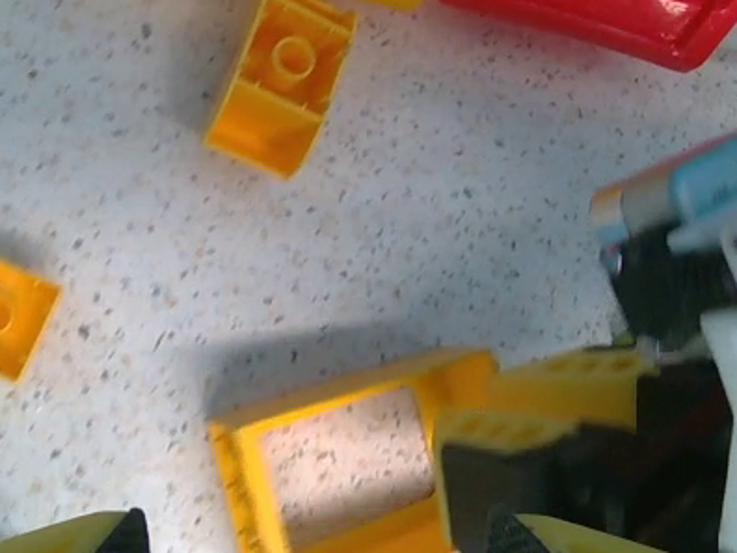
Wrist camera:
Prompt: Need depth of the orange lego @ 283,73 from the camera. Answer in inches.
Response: 8.7 inches

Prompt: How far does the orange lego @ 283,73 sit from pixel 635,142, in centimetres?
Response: 18.3 centimetres

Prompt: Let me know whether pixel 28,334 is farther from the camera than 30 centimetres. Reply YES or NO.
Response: NO

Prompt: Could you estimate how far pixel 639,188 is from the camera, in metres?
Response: 0.145 metres

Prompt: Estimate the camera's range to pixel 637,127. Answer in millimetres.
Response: 334 millimetres

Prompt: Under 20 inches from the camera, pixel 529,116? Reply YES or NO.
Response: YES

